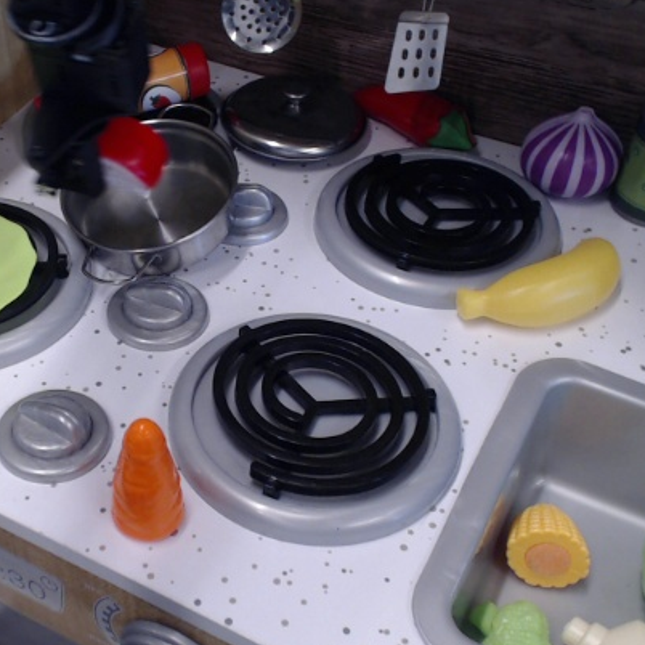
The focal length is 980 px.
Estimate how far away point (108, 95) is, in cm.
44.0
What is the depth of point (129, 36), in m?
0.413
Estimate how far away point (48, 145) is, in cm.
44.2
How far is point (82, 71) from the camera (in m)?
0.430
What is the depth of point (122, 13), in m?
0.416
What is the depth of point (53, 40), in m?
0.409
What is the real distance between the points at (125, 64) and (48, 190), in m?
0.074
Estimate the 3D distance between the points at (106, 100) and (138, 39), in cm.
3.2
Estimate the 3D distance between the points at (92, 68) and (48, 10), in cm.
3.2
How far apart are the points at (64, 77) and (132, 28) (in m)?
0.042
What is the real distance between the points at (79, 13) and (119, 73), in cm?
3.0
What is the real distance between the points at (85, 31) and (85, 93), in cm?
3.7
